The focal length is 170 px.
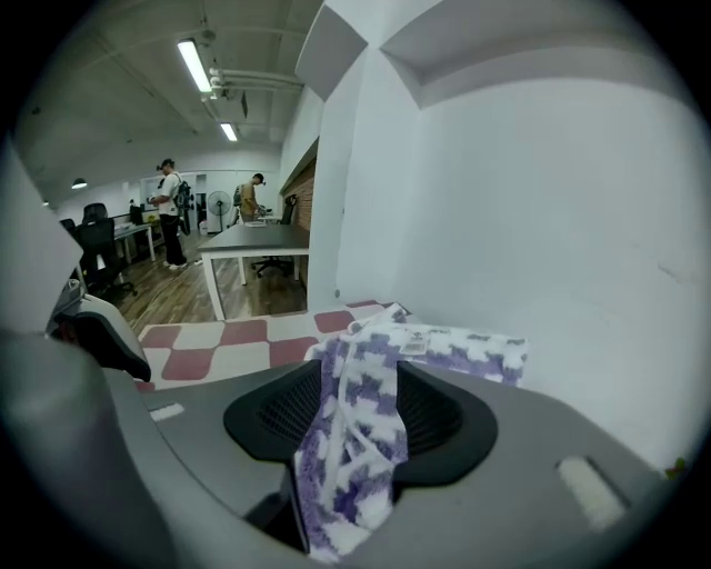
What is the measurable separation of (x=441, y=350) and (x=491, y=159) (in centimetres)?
36.8

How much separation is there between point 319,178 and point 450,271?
23.13 inches

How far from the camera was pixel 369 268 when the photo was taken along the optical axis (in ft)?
1.63

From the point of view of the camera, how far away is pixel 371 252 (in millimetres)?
477

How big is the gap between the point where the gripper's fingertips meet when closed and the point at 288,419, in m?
0.05

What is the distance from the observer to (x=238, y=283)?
202.3 cm

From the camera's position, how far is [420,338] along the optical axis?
0.638 feet

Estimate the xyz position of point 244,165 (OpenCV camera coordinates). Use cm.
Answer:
(-334.7, -344.8, 384.1)

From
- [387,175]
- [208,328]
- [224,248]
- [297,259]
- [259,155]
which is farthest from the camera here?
[259,155]

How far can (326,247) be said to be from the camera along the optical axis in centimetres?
54.0

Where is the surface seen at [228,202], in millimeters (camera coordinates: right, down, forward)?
(-3985, -2406, 4142)

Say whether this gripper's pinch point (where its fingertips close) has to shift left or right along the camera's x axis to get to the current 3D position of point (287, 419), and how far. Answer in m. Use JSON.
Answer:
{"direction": "left", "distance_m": 0.025}

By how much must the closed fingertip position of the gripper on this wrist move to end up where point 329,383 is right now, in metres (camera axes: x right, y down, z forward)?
(-0.026, 0.069, 0.071)

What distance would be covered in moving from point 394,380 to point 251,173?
6.12m

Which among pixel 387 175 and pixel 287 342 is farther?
pixel 387 175

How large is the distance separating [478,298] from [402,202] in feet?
1.07

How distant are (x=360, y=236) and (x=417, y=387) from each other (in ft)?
1.34

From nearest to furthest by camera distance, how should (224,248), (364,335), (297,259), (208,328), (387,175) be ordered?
1. (364,335)
2. (208,328)
3. (387,175)
4. (224,248)
5. (297,259)

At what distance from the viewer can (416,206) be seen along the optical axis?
1.402ft

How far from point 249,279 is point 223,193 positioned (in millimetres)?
4053

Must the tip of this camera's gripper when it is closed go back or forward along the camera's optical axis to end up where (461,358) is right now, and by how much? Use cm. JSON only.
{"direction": "forward", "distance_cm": 5.7}

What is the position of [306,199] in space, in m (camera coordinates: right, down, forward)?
(-0.578, -0.917, 1.738)

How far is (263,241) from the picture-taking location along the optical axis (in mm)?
1033

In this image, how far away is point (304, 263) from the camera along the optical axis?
202.7cm

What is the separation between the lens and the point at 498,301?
25.9 cm

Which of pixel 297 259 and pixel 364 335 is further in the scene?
pixel 297 259
